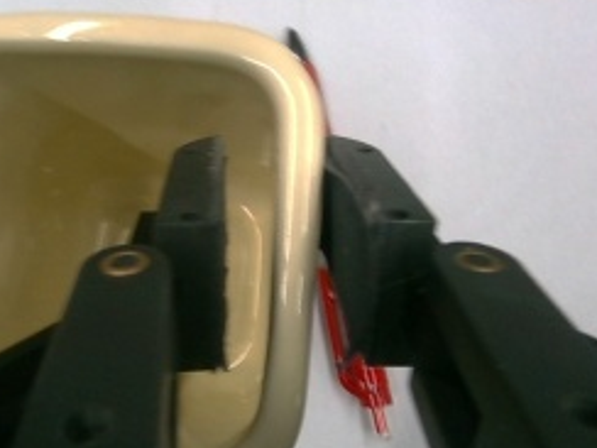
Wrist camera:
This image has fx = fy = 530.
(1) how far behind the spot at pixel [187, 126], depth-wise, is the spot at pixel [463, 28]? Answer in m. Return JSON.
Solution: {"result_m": 0.102}
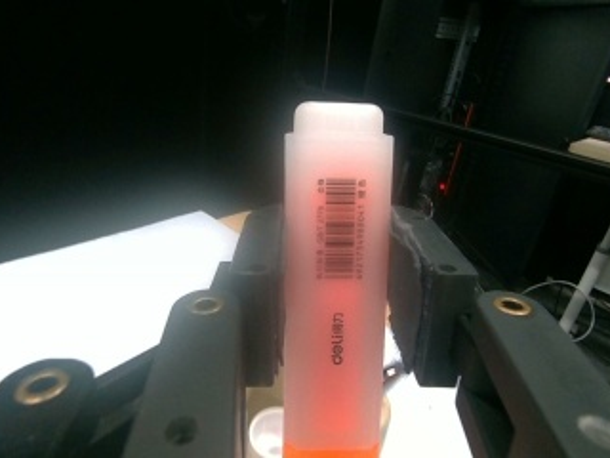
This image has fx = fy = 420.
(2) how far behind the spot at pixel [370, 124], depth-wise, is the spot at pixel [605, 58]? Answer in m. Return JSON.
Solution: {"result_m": 1.092}
